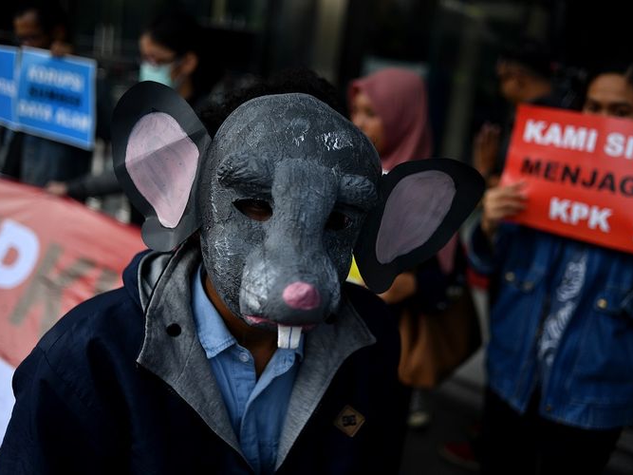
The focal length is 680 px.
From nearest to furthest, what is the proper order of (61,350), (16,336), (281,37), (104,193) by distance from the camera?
(61,350)
(16,336)
(104,193)
(281,37)

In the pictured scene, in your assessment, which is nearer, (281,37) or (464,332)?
(464,332)

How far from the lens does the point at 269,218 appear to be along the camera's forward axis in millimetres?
1225

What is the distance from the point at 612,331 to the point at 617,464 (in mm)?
1812

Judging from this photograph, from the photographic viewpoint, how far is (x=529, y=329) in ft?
8.40

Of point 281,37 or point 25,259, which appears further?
point 281,37

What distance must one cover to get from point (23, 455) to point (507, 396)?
1851 mm

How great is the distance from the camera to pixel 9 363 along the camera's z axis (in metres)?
1.99

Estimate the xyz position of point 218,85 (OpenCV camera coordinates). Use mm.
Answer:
(-577, -900, 4039)

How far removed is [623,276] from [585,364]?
1.12ft

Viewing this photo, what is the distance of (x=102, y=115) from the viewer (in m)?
3.74

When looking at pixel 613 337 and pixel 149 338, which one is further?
pixel 613 337

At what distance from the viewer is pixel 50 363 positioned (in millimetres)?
1295

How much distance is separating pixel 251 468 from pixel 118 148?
704mm

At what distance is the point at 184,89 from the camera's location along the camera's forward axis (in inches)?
151

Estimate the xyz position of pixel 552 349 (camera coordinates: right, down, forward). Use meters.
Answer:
(0.87, 0.41, 2.48)

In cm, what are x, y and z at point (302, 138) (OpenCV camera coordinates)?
(-3, -18, 124)

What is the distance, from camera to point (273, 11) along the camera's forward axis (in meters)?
6.66

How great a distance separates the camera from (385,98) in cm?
311

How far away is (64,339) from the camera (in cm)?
131

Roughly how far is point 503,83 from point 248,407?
3492 mm

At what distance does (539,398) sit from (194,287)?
1.66 meters

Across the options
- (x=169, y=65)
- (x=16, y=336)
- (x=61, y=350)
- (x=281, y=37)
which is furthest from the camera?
(x=281, y=37)
